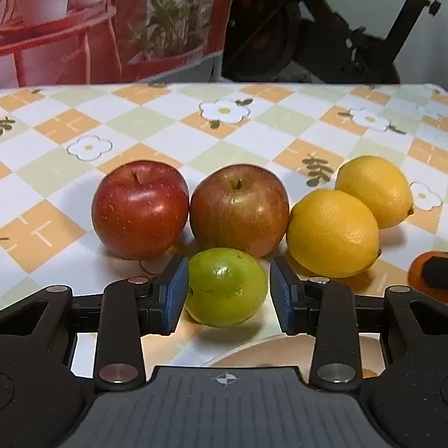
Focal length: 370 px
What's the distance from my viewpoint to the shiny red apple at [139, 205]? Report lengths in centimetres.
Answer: Measured from the camera, the shiny red apple at [139, 205] is 21.0 cm away.
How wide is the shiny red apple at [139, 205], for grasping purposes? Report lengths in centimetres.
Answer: The shiny red apple at [139, 205] is roughly 5.9 cm across.
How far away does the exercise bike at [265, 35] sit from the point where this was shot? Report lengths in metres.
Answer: The exercise bike at [265, 35] lies at roughly 1.321 m from the camera.
